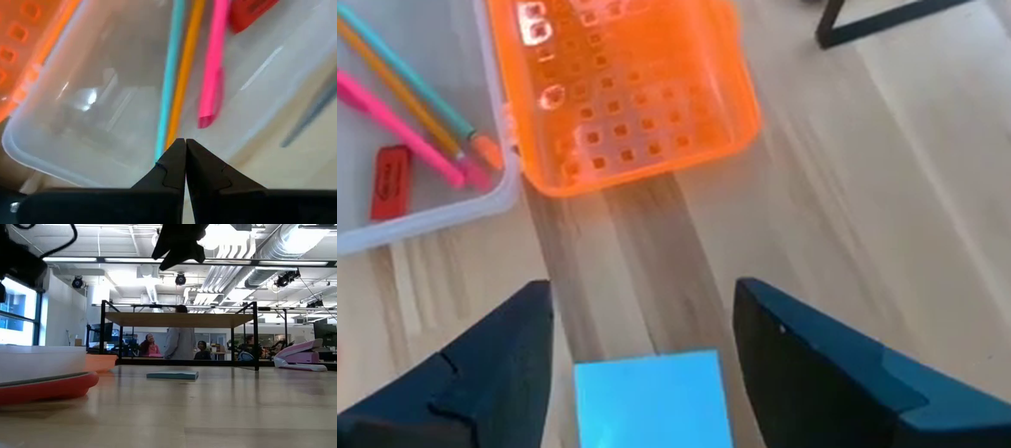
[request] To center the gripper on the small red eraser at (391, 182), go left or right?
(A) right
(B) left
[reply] (B)
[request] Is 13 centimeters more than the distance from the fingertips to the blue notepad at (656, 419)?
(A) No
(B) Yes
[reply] (A)
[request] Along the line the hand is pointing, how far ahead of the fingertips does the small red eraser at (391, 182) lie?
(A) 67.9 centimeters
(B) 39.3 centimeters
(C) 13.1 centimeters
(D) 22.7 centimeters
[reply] (D)
